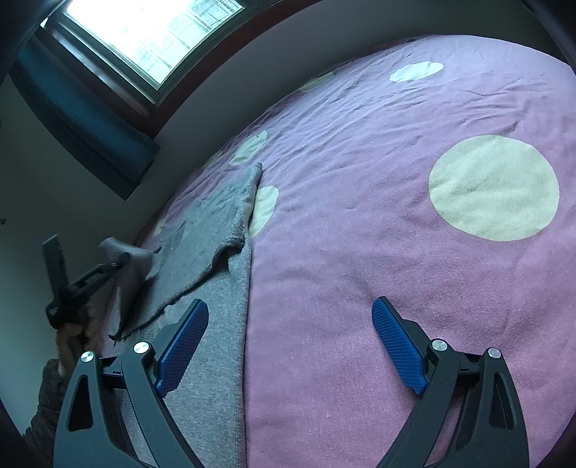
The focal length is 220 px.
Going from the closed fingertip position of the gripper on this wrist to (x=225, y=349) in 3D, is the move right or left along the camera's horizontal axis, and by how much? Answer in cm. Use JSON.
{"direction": "left", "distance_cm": 5.2}

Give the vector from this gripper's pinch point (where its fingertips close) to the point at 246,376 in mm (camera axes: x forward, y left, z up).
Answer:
(2, 32, -58)

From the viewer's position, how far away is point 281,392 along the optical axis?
10.9cm

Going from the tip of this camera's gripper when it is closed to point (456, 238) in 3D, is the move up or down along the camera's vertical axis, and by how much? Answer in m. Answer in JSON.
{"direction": "up", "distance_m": 0.038}

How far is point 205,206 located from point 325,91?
0.354m

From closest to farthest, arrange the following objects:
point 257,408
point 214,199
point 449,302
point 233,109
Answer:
point 449,302 < point 257,408 < point 214,199 < point 233,109

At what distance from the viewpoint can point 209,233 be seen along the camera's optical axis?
11.40 inches

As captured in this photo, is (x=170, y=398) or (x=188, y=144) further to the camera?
(x=188, y=144)

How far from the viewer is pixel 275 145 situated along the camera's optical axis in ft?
1.196

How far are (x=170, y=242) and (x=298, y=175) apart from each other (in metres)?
0.335

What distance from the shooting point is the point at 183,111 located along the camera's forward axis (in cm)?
60.0

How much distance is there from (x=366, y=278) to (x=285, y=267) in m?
0.070

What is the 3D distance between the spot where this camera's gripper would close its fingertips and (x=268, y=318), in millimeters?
35

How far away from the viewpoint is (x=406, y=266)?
0.111 meters

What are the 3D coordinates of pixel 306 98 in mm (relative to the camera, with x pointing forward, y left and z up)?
(436, -38, 332)

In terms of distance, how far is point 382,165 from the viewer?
0.171 metres

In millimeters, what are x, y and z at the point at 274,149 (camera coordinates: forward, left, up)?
(359, 28, 157)

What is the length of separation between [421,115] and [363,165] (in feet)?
0.316

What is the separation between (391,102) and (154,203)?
37.58 inches

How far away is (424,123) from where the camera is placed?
0.166 meters

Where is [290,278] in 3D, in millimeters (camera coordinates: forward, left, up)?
(163, 0, -28)

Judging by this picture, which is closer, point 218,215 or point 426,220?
point 426,220

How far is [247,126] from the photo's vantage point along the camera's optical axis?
1.997 feet

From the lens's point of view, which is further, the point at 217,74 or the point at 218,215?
the point at 217,74

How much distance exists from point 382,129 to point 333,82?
0.320 metres

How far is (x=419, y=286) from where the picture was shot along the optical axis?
0.100 meters

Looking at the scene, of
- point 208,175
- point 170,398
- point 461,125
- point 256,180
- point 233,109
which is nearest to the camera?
point 461,125
